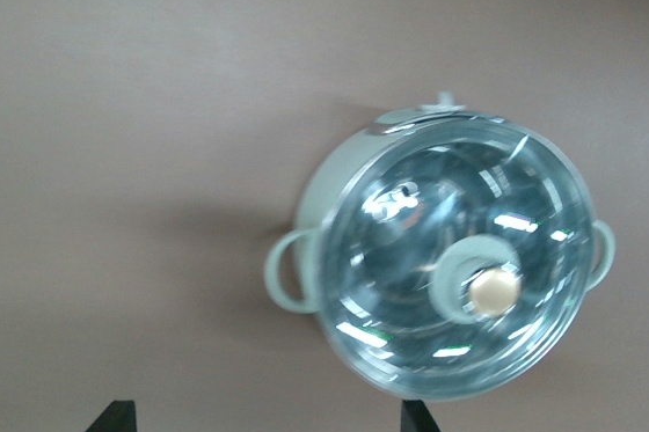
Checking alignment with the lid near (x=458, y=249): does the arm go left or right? Right, judging by the image.
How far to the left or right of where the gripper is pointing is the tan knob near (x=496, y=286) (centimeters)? It's 15cm to the right.
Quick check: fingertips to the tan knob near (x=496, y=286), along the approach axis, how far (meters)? Still 0.14m.
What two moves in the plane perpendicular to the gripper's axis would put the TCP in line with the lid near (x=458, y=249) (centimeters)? It's 12cm to the right and 4cm up in the gripper's frame.
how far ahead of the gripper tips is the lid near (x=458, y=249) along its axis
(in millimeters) The lid near (x=458, y=249): 160mm.
